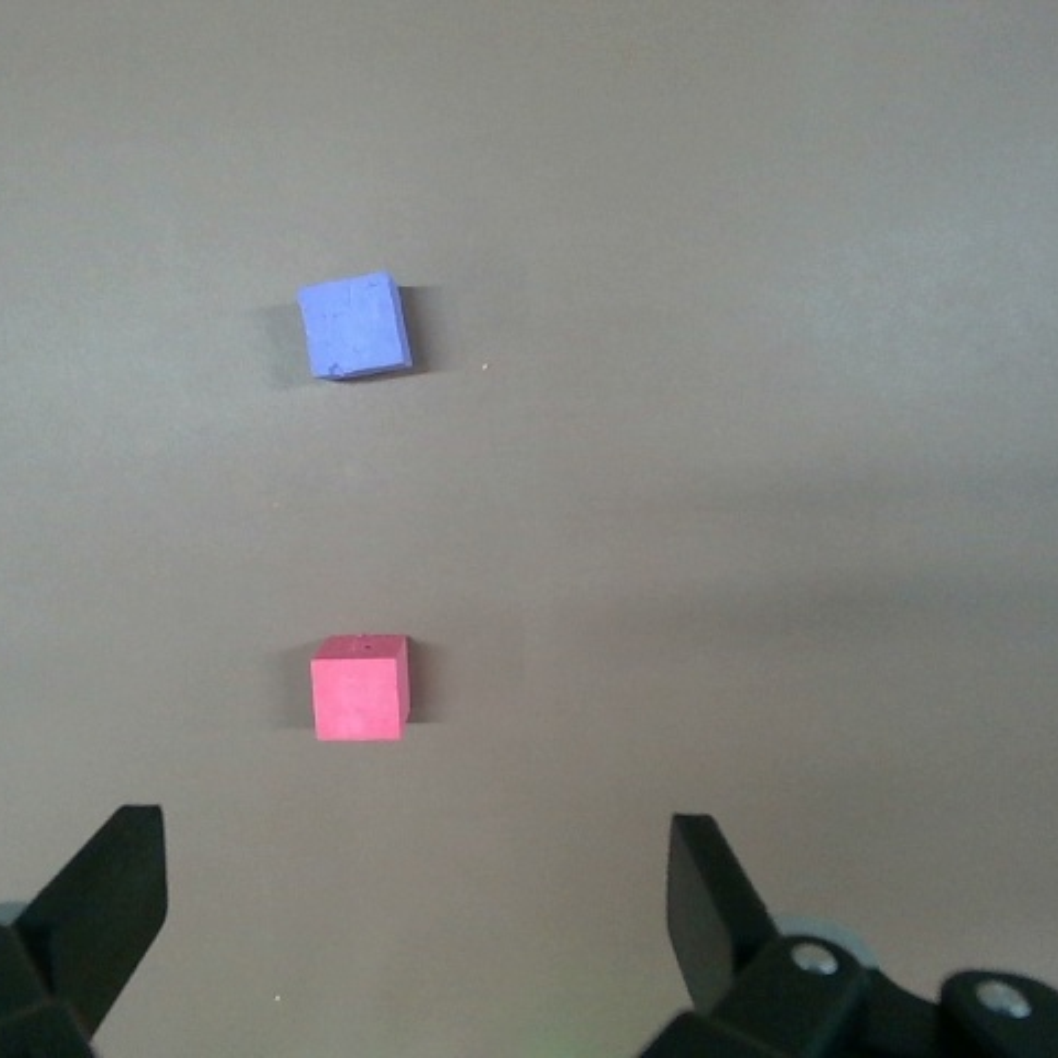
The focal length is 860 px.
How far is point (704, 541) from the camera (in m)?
0.627
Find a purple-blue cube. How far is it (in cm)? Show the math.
Location: (355, 325)
Edge pixels: (345, 278), (363, 373)
Size in pixels = sqrt((363 - 345)^2 + (373 - 278)^2) = 97 px
Actual size: about 6.2 cm
Depth = focal length * actual size / size in pixels = 860 * 6.2 / 97 = 55.0 cm
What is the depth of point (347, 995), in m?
0.694
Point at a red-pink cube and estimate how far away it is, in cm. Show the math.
Location: (360, 671)
Edge pixels: (360, 635), (360, 739)
Size in pixels = 739 - 635 = 104 px
Actual size: about 7.5 cm
Depth = focal length * actual size / size in pixels = 860 * 7.5 / 104 = 62.0 cm
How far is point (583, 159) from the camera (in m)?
0.590
